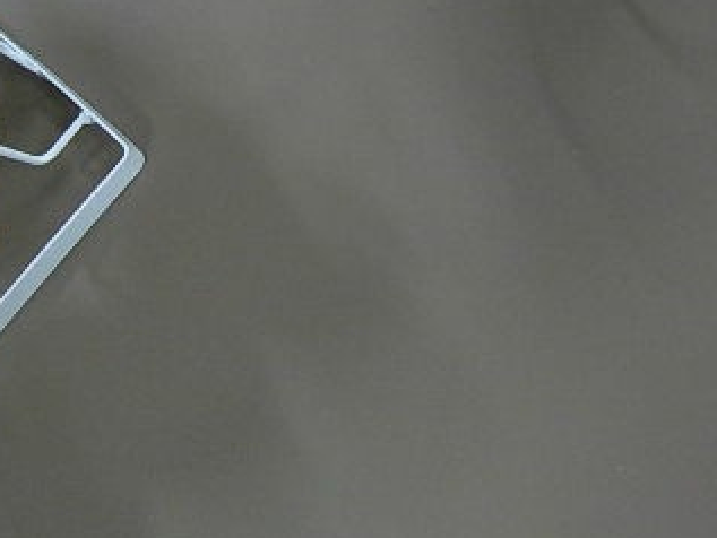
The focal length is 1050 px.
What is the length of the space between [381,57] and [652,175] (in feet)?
0.38

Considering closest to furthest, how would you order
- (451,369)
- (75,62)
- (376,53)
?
(451,369) < (376,53) < (75,62)

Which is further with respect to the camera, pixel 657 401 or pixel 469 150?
pixel 469 150

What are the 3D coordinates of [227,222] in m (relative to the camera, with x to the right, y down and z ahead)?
(-0.051, -0.018, 0.418)

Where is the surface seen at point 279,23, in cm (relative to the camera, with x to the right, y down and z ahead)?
(-3.2, -9.9, 42.6)

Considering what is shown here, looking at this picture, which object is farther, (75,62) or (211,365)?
(75,62)

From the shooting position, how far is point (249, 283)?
413 millimetres

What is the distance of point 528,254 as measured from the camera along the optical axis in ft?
1.27

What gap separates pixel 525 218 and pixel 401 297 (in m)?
0.06

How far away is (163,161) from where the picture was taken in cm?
42.9

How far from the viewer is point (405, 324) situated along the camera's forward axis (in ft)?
1.30

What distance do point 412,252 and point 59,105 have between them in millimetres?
160

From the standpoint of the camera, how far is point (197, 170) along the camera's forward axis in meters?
0.42

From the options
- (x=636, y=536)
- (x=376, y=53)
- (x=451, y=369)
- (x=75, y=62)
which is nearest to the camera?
(x=636, y=536)

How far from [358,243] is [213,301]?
6.0 cm

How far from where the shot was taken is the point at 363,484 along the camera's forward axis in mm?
391

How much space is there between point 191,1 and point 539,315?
0.19m

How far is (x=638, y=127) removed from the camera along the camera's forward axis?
1.260ft

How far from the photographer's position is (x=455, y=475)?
38.3 centimetres

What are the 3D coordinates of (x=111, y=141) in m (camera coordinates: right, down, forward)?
(-0.098, -0.052, 0.435)

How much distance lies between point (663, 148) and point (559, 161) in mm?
39

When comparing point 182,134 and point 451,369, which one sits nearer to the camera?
point 451,369

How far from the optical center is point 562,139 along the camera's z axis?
0.39m
